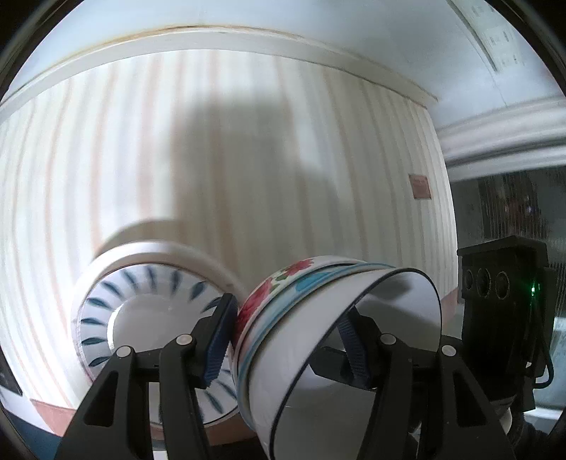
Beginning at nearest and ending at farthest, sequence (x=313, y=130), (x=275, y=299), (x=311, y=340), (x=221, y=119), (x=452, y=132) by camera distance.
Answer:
(x=311, y=340) < (x=275, y=299) < (x=221, y=119) < (x=313, y=130) < (x=452, y=132)

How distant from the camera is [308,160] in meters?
0.252

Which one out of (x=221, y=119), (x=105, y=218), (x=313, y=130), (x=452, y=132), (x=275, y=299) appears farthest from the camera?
(x=452, y=132)

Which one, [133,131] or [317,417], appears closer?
[317,417]

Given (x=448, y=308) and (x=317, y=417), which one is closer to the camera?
(x=317, y=417)

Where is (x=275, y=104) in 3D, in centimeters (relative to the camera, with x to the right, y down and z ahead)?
(-1.1, -16.9, 23.5)

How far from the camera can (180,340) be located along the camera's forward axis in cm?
7.3

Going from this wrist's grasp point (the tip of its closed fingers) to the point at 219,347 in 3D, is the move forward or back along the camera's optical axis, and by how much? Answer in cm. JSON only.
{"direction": "back", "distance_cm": 4.9}

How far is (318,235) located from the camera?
25.6 centimetres

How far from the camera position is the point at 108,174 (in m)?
0.162

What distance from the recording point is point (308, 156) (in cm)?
25.2

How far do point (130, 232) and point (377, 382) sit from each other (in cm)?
22.5

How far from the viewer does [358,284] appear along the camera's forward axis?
74mm

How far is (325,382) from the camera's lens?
12.8cm

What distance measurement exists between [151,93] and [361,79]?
34.4 cm

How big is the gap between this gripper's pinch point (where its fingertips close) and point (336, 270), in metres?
0.053

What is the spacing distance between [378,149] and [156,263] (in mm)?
336

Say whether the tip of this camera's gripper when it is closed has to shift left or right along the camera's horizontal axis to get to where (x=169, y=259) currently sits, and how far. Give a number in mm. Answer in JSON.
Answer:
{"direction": "left", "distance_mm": 91}

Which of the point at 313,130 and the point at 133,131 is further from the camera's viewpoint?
the point at 313,130

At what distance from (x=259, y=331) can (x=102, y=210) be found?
0.664 feet

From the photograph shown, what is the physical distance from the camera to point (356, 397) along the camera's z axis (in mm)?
111

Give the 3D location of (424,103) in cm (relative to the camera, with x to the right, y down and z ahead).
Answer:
(34.6, -33.7, 37.7)

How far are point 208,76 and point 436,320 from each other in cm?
32.4

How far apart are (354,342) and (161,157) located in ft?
0.742

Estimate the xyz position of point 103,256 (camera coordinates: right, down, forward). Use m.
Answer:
(-0.147, 0.014, 0.132)

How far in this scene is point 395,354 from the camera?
62 mm

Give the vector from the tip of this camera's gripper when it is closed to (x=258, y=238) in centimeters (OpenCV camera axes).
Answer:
(-2.7, -3.6, 9.7)
